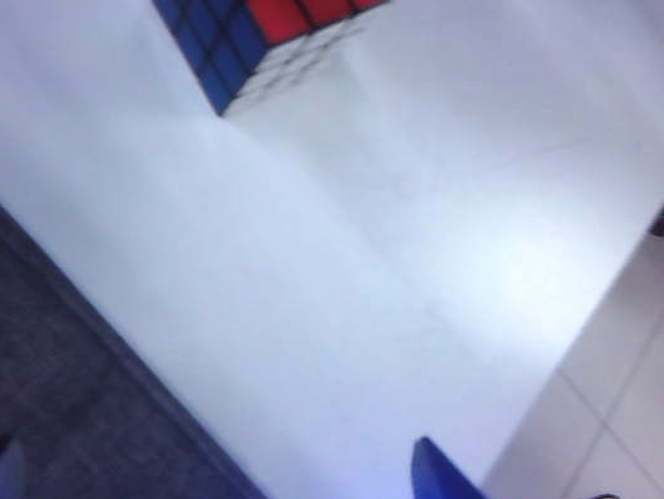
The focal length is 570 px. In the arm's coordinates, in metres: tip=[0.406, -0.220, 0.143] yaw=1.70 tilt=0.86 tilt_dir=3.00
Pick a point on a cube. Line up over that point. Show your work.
Cube: pixel (254, 28)
Going straight down, the gripper lands at: (145, 421)
Gap right in the picture ≈ 0.019 m
Gap up in the picture ≈ 0.122 m
Picture right, in the arm's axes = (cos(yaw), sin(yaw)) = (cos(1.70), sin(1.70)) = (-0.129, 0.992)
Picture up, in the arm's axes = (-sin(yaw), cos(yaw)) = (-0.992, -0.129)
Move = gap right × picture right + gap up × picture up = 0.019 × (-0.129, 0.992) + 0.122 × (-0.992, -0.129) = (-0.123, 0.003) m
New position = tip + move = (0.406, -0.220) + (-0.123, 0.003) = (0.283, -0.217) m
Length of the move = √((-0.123)² + 0.003²) = 0.123 m
Lined up to begin with (within 0.02 m)? 0.123 ≥ 0.02, so no
